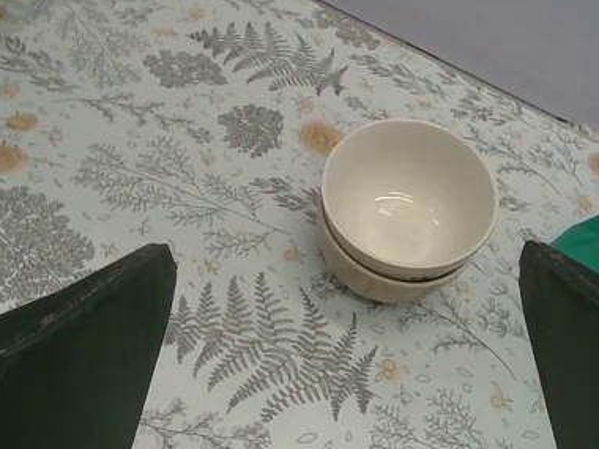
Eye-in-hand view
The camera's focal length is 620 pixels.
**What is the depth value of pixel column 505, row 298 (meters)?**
0.472 m

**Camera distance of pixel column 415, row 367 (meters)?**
0.424 m

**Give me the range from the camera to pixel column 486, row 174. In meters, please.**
0.405 m

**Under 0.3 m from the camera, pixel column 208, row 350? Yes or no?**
No

